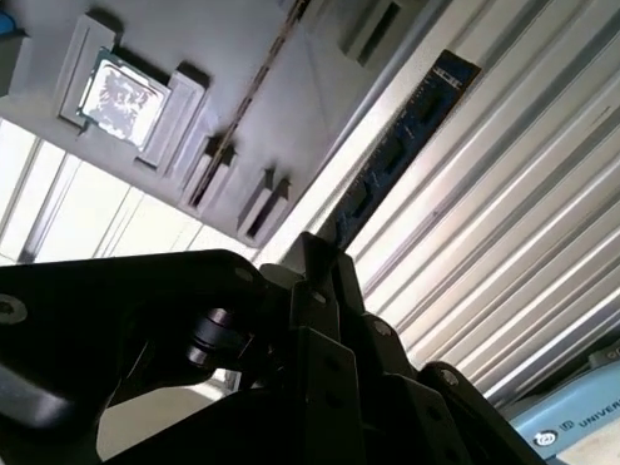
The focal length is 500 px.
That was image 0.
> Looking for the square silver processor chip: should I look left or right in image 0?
left
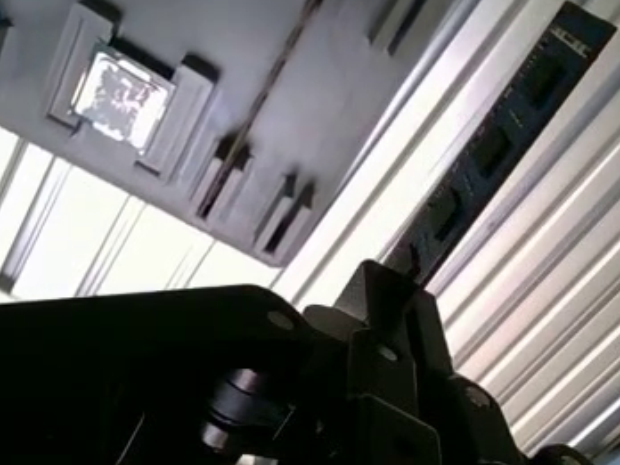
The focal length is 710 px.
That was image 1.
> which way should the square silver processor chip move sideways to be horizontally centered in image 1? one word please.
right
